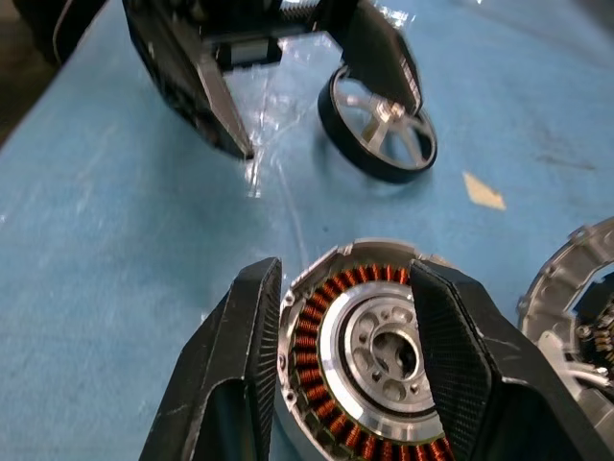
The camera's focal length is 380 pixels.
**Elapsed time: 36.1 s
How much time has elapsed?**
36.1 s

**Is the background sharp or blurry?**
Somewhat blurry

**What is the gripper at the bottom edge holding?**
Nothing clearly; its jaws are open around a motor part

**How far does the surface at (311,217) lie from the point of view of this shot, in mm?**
203 millimeters.

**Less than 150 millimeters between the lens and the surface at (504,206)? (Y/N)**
N.

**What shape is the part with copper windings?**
It is round, like a ring.

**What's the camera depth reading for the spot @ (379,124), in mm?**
221 millimeters.

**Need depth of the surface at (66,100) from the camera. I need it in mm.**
212 millimeters.

